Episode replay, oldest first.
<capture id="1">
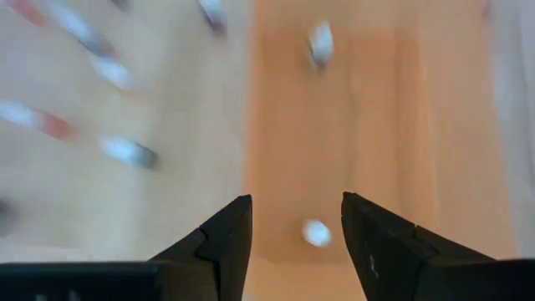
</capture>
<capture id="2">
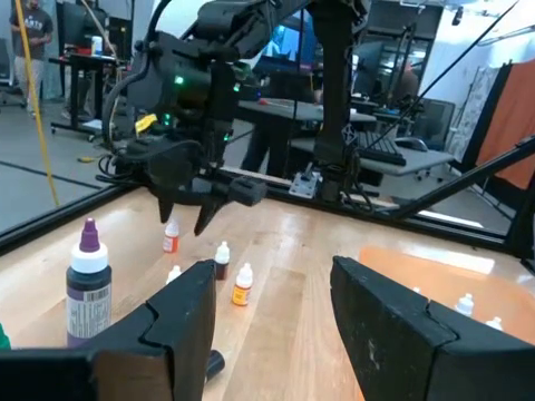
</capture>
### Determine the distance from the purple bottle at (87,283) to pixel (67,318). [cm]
Approximately 4.1 centimeters.

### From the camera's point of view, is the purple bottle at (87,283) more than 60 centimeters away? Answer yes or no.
No.

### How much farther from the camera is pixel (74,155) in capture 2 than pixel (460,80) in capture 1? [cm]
345.0 centimeters.

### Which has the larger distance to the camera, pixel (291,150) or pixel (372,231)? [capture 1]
Pixel (291,150).

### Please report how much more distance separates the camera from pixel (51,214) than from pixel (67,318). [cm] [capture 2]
Approximately 20.9 centimeters.

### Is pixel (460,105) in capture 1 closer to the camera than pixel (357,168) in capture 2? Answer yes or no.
Yes.

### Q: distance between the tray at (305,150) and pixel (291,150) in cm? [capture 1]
Approximately 1.3 centimeters.

